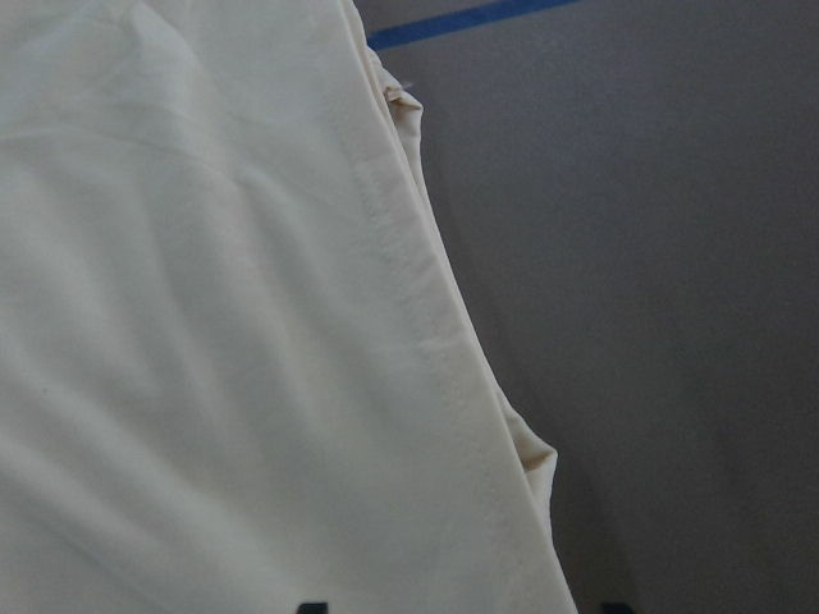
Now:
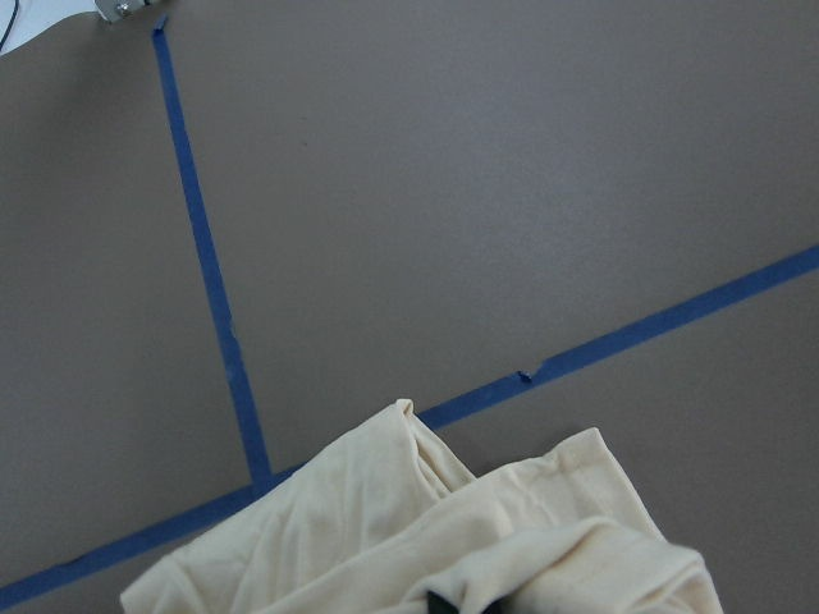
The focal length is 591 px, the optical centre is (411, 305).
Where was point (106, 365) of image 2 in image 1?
out of view
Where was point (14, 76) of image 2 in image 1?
out of view
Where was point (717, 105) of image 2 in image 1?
out of view
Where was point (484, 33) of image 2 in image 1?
out of view
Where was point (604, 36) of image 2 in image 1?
out of view
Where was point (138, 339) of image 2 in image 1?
out of view
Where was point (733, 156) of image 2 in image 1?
out of view
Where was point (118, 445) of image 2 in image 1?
out of view
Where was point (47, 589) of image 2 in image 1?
out of view
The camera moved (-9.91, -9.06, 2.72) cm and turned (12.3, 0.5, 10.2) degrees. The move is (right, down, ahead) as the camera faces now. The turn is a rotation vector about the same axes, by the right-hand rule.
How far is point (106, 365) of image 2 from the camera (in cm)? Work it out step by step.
Match in image 1: out of view, so can't triangulate
Depth: about 30.2 cm
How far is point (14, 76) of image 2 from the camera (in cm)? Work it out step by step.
Match in image 1: out of view, so can't triangulate
Depth: about 43.2 cm
